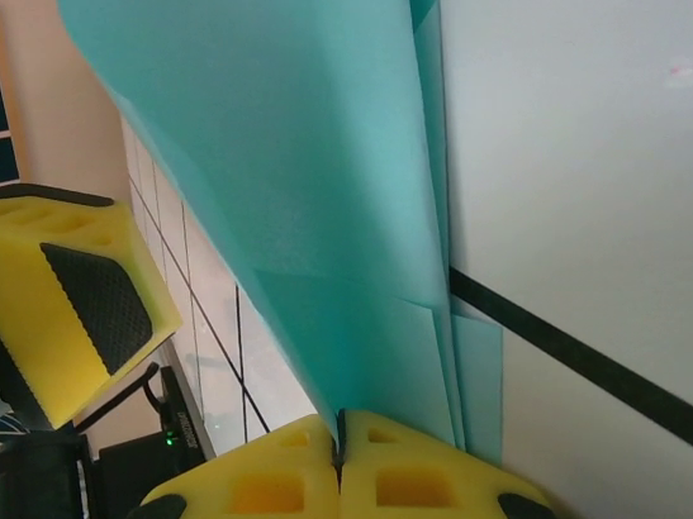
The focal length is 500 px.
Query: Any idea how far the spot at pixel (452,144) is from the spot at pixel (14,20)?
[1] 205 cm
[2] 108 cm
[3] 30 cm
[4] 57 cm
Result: [4] 57 cm
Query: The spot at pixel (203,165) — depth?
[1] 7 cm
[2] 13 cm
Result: [1] 7 cm
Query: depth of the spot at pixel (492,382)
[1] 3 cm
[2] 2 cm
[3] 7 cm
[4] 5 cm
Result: [3] 7 cm
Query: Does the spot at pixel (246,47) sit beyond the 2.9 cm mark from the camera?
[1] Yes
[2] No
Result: [1] Yes
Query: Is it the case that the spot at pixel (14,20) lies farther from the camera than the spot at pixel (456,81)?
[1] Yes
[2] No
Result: [1] Yes
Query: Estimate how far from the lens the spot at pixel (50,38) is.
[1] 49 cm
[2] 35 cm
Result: [1] 49 cm
